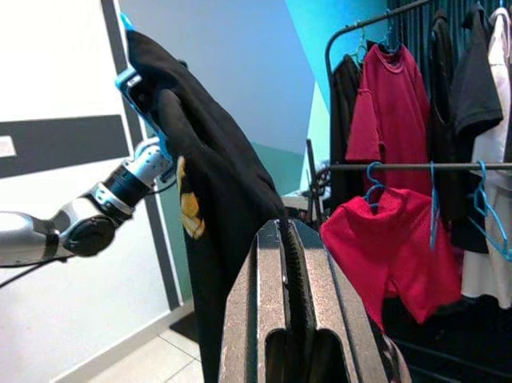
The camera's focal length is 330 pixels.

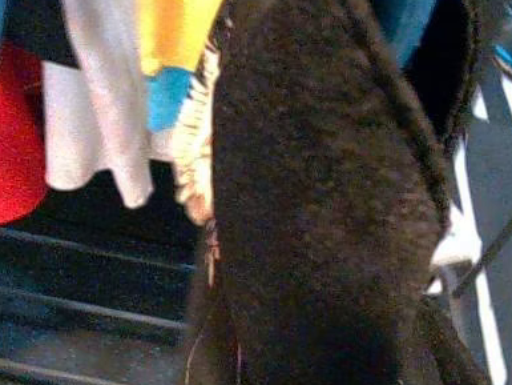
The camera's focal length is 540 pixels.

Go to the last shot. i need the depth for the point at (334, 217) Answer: That's 5.4 centimeters.
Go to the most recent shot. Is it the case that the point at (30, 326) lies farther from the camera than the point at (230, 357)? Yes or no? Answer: Yes
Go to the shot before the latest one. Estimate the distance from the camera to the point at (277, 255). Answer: Around 8.1 centimeters.
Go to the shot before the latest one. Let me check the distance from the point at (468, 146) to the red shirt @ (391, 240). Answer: roughly 30.8 centimeters
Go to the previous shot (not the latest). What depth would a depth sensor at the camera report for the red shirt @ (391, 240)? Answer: It's 84.2 centimeters away.
